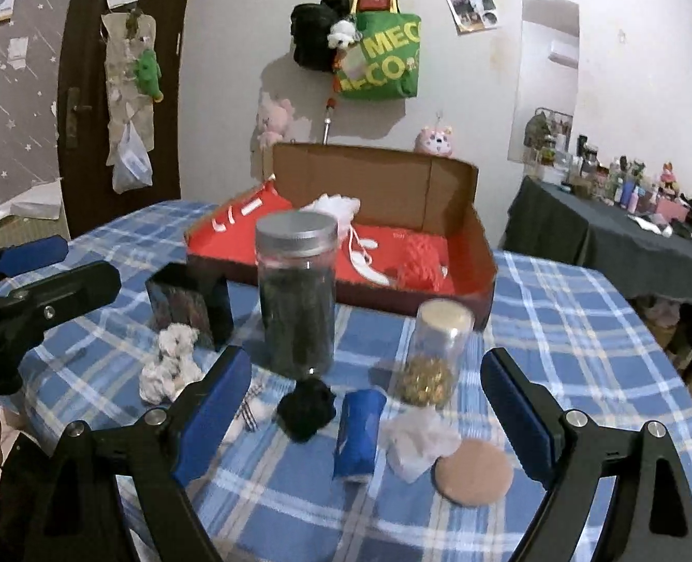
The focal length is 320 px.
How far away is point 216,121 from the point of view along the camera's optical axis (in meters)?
1.46

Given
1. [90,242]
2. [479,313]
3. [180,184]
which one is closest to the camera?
[479,313]

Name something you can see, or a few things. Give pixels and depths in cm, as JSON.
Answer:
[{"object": "blue cloth roll", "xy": [359, 433], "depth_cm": 19.4}, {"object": "silver lid", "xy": [296, 233], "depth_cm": 19.4}, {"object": "black box", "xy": [191, 301], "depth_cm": 24.5}, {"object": "crumpled white cloth", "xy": [418, 441], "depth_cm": 18.8}, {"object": "cork disc", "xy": [473, 472], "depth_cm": 16.7}, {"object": "plaid table", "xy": [574, 348], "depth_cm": 28.4}]

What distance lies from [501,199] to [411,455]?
139.0 cm

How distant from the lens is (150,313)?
0.31 metres

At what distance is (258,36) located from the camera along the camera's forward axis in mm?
1190

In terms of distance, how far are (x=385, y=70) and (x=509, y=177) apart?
2.361 ft

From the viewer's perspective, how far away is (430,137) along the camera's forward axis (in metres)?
1.19

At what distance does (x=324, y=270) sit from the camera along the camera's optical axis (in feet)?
0.70

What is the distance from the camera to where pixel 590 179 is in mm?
929

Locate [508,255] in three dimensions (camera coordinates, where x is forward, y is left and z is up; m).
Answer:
(0.497, -0.278, 0.042)

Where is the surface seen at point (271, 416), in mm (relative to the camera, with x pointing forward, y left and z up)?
(218, 56, -101)

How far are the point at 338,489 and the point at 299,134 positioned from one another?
4.901 ft

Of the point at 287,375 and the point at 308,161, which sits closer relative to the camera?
the point at 287,375

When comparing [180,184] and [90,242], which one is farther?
[180,184]

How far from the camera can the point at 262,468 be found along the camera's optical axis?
178mm

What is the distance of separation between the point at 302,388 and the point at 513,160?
139.3 centimetres

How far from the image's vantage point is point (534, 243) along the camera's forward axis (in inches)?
40.39
